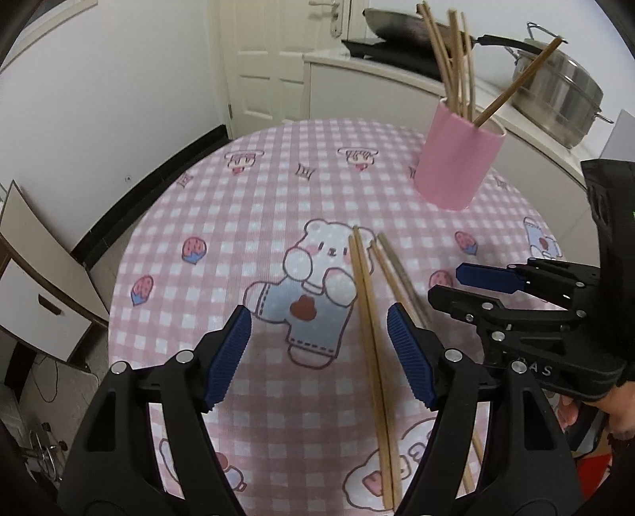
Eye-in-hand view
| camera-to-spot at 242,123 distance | 144 cm |
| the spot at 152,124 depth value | 105 cm |
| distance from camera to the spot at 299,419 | 13 cm |
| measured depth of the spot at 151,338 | 16 cm |
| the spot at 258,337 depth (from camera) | 17 cm |
